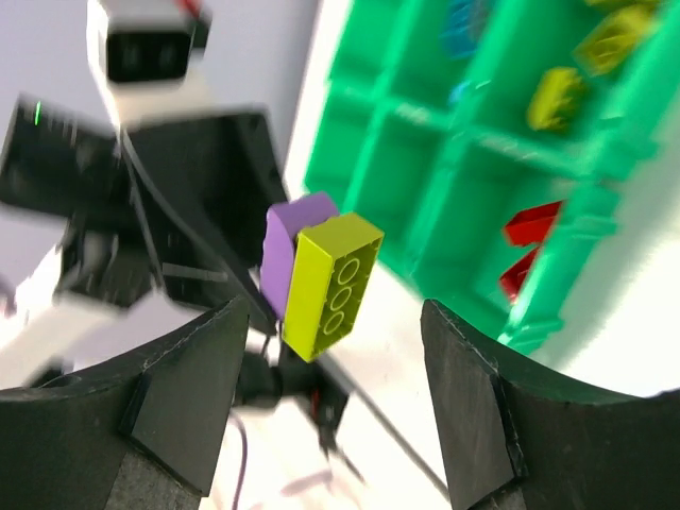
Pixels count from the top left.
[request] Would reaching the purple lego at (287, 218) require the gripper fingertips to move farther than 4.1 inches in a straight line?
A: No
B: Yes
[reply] A: No
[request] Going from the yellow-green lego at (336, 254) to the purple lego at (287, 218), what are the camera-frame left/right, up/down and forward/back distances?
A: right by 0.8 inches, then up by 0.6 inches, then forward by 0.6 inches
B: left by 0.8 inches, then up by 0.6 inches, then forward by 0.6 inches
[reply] B: left by 0.8 inches, then up by 0.6 inches, then forward by 0.6 inches
